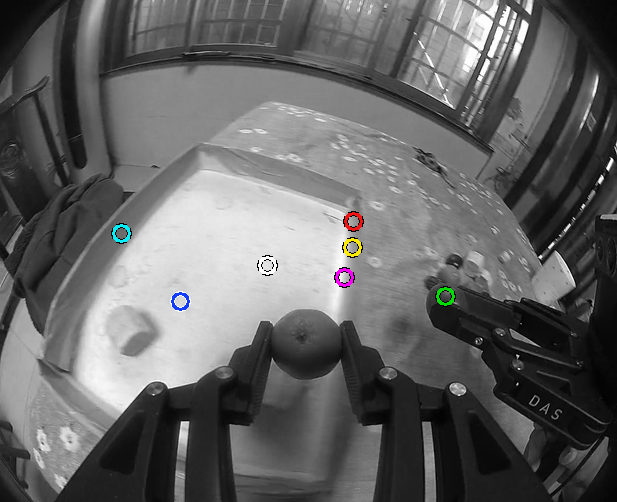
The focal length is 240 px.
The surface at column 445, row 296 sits 13.6 cm from the camera.
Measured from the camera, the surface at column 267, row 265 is 22.8 cm away.
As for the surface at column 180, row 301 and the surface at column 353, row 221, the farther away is the surface at column 353, row 221.
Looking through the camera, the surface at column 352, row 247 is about 24.8 cm away.
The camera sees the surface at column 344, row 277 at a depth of 24.1 cm.
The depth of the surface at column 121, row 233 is 17.6 cm.
